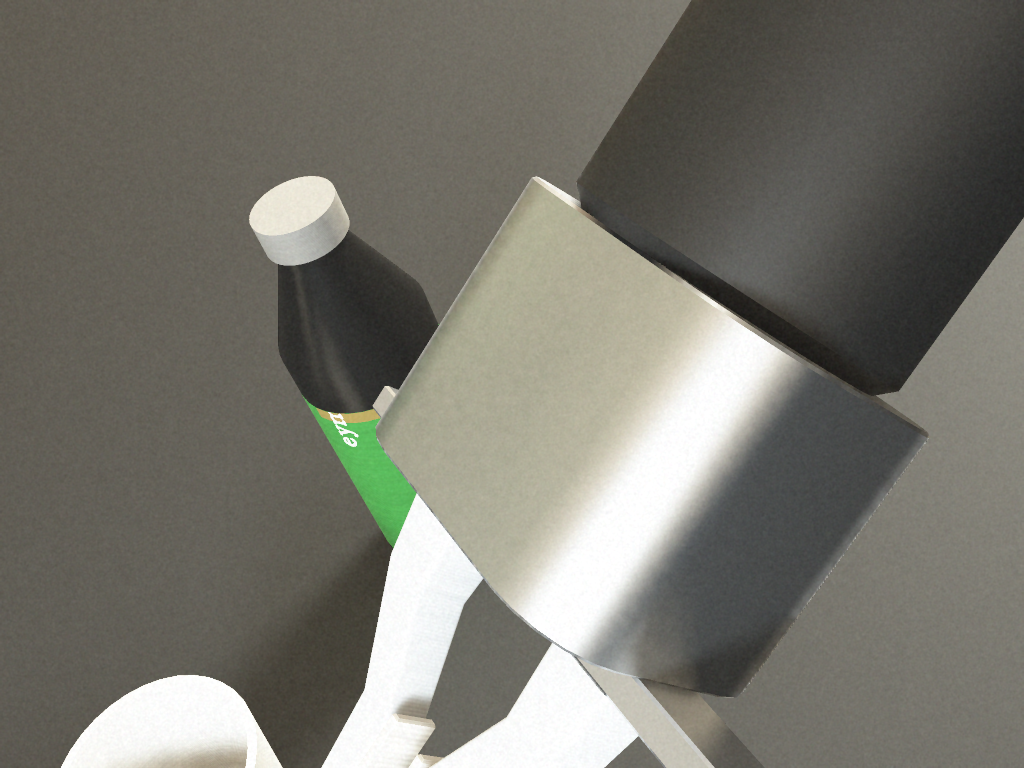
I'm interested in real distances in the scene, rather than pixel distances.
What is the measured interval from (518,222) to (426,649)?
84mm

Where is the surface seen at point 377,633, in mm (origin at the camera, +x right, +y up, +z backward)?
(-26, -48, -231)

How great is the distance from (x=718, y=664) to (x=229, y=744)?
263 mm

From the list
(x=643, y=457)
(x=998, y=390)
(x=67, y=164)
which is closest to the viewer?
(x=643, y=457)

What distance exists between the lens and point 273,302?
2.161 feet

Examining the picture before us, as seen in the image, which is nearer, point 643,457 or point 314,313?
point 643,457

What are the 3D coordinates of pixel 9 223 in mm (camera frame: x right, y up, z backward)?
(-336, 107, -800)

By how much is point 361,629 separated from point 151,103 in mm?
520

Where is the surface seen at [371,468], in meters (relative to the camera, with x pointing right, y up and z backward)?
(-0.052, -0.031, -0.445)

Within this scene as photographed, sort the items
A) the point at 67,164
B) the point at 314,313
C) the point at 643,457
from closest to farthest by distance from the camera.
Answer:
the point at 643,457 < the point at 314,313 < the point at 67,164

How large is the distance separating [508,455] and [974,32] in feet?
0.293

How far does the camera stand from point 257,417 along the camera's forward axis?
0.597m

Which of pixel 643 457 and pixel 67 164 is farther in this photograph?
pixel 67 164

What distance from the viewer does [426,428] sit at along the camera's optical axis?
0.202 m

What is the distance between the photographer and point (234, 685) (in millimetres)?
488

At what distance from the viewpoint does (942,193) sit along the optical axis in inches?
6.67

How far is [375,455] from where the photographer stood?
1.437 ft

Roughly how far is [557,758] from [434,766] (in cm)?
3.0

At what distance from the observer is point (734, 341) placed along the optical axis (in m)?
0.165

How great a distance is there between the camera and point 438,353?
0.206 m

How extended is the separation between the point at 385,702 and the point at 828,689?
0.239 meters

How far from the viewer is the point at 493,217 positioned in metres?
0.657
